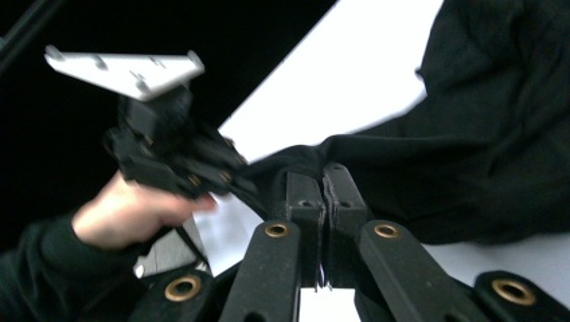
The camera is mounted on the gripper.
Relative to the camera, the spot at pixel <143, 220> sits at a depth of 0.261 m.
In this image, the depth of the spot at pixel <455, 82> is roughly 0.239 m.
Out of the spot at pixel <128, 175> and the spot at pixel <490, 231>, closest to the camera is the spot at pixel <490, 231>.
